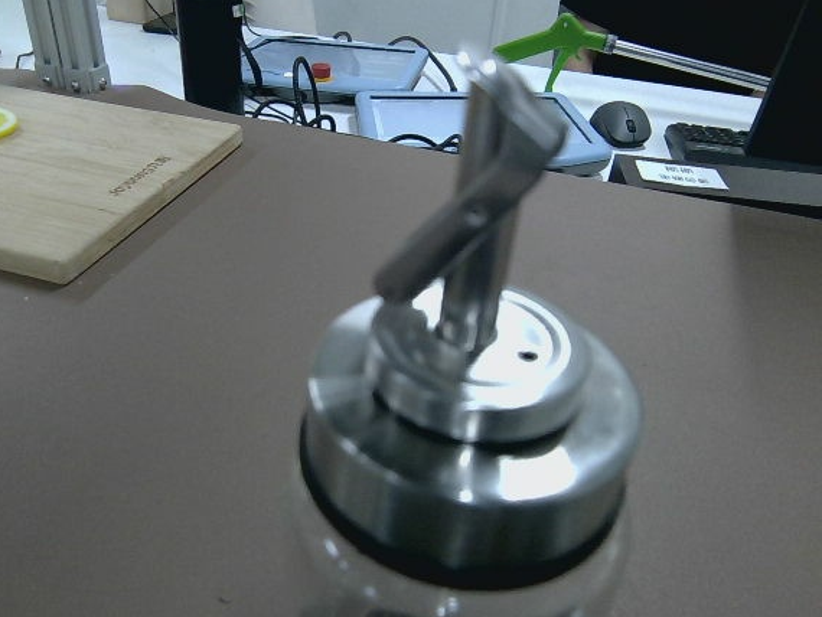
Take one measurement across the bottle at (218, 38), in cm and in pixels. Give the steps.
Actual size ≈ 7.0 cm
Edge pixels: (180, 41), (241, 37)
Size in the image = √((241 − 180)² + (41 − 37)²) = 61 px
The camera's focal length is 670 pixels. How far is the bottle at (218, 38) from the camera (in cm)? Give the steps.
Depth = focal length × actual size / size in the image = 670 × 7.0 / 61 = 76.9 cm
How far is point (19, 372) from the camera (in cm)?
33.5
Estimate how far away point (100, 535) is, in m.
0.26
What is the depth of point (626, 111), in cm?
90.9
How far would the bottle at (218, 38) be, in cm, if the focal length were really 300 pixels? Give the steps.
Depth = focal length × actual size / size in the image = 300 × 7.0 / 61 = 34.4 cm
